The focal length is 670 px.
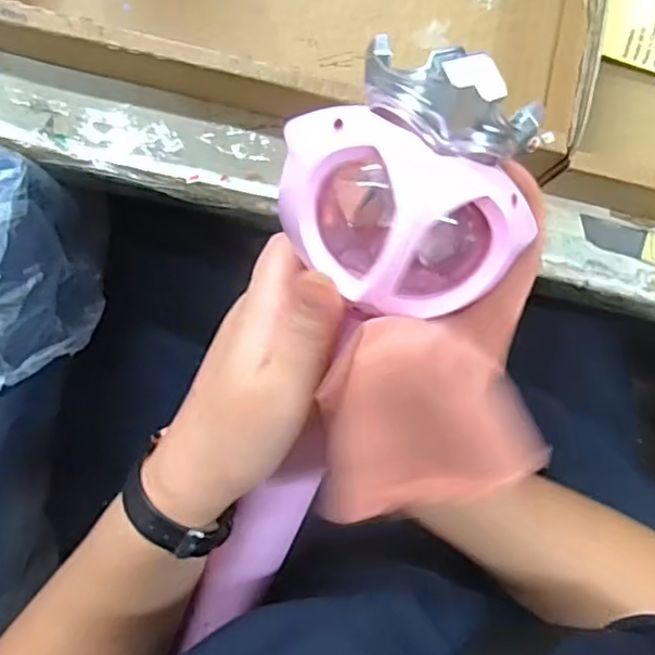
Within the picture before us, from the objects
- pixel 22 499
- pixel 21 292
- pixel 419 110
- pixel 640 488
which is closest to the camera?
pixel 419 110

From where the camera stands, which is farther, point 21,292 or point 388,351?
point 21,292

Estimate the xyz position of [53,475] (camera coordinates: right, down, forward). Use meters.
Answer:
(-0.211, 0.111, 0.554)

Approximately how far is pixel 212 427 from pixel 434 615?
129 mm

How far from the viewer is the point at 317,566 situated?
36.9 cm

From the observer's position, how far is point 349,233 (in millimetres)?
251

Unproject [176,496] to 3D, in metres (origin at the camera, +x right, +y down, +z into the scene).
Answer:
(-0.059, 0.064, 0.279)

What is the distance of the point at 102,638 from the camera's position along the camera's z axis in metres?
0.305

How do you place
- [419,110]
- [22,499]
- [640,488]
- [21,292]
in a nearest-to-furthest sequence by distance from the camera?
[419,110]
[21,292]
[640,488]
[22,499]

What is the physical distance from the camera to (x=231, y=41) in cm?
38.8

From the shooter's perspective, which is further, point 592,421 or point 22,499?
point 22,499

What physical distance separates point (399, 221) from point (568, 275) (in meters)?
0.203

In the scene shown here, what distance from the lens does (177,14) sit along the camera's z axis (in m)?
0.389

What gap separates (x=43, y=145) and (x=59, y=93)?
0.035 metres

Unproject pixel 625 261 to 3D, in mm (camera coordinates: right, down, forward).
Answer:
(180, -40, 393)

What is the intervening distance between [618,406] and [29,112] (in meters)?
0.452

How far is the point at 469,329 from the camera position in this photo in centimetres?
26.2

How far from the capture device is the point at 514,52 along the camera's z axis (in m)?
0.391

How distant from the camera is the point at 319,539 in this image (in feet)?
1.219

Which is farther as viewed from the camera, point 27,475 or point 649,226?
point 27,475

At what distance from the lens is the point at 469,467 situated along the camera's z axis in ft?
0.809

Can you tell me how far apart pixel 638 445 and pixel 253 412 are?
3.168ft

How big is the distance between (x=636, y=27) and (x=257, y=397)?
319mm
